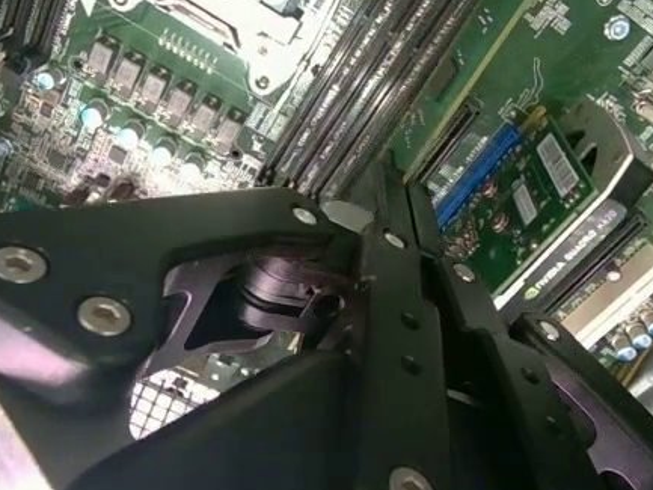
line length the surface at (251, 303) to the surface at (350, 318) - 22 mm.
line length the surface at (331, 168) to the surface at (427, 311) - 139 mm.
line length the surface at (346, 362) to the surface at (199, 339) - 28 mm.
